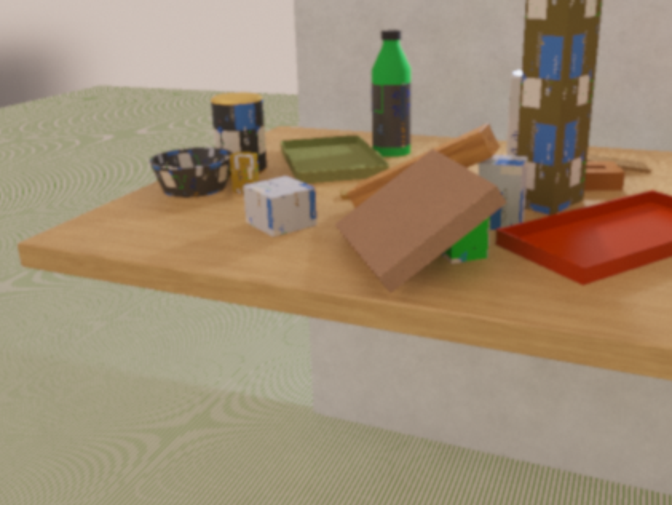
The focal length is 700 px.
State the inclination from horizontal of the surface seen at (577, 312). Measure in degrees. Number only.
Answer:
0
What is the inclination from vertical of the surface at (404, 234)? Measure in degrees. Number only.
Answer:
57
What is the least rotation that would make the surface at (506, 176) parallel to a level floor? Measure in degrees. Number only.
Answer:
90
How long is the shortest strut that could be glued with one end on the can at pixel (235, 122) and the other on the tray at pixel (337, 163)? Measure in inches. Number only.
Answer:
1.3
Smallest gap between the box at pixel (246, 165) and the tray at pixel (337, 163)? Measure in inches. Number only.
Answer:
2.3
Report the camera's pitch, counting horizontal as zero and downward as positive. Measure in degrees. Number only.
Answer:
22
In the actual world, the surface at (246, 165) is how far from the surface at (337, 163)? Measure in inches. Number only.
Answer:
7.2
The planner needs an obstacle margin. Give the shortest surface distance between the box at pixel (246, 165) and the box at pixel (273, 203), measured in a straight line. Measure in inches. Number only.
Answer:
3.5
